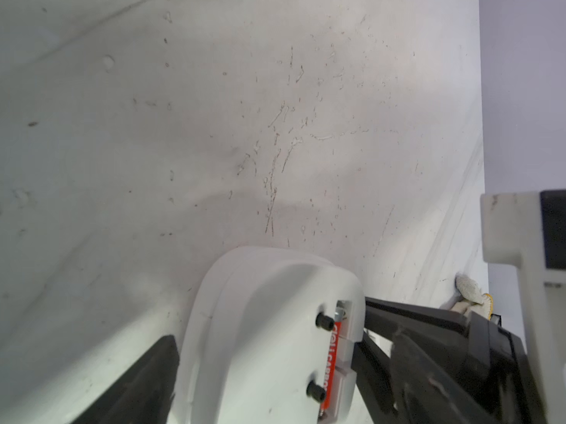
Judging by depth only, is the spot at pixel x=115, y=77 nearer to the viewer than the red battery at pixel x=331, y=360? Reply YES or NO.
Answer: YES
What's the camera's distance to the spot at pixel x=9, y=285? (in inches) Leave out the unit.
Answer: 3.4
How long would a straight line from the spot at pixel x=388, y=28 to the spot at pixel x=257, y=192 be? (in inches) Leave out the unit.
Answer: 8.0
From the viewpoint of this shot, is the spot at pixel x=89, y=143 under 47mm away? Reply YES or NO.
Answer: NO
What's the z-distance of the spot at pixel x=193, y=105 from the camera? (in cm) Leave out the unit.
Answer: 12.1
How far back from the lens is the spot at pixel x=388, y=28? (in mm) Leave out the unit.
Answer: 230
